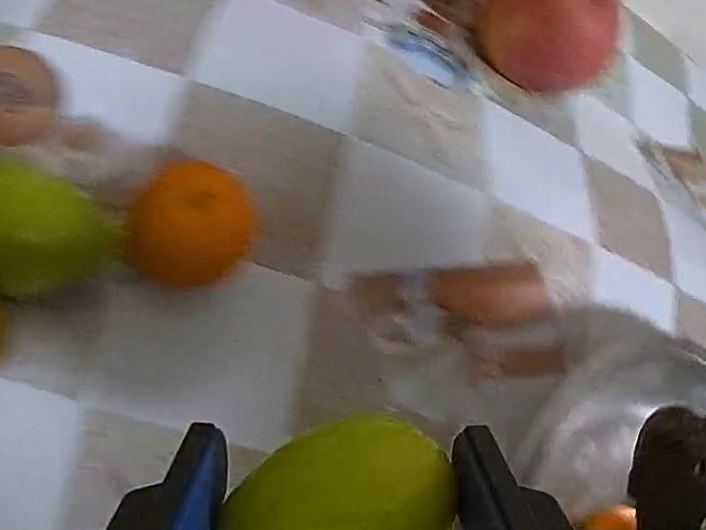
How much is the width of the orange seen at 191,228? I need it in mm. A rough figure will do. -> ~40 mm
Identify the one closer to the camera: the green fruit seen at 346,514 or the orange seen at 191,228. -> the green fruit
